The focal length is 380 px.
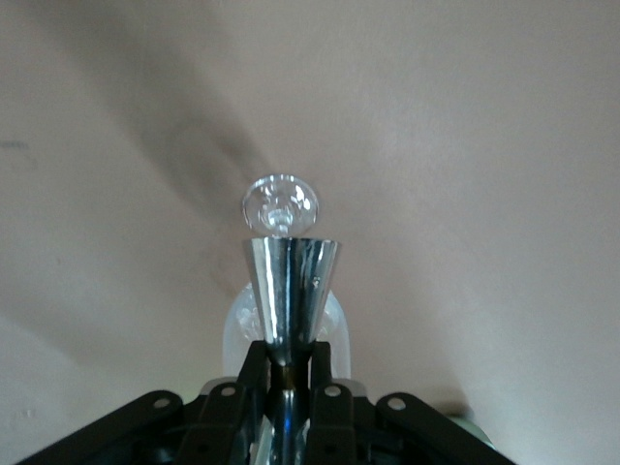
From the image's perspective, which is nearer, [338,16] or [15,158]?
[338,16]

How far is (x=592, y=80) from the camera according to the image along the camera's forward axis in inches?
11.55

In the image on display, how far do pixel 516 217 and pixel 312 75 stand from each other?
248 millimetres

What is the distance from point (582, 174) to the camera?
0.35m

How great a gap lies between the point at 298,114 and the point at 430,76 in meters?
0.10

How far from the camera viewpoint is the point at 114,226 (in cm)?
33.8

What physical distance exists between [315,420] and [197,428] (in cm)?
3.0

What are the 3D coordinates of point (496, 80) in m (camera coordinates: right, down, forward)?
(0.141, -0.120, 0.287)

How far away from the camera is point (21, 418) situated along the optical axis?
518mm

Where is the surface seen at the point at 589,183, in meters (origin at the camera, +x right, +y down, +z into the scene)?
(0.264, -0.051, 0.355)

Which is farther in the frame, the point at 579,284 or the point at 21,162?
the point at 579,284

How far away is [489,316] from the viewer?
46.9 centimetres

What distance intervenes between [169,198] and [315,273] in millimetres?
222

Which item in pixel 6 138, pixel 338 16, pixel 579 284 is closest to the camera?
pixel 338 16

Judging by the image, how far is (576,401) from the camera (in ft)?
2.08

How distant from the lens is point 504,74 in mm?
284

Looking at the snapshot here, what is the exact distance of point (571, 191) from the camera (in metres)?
0.36

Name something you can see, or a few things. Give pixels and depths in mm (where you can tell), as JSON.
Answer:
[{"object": "cup", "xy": [290, 287], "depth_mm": 147}, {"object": "glass", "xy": [280, 204]}]
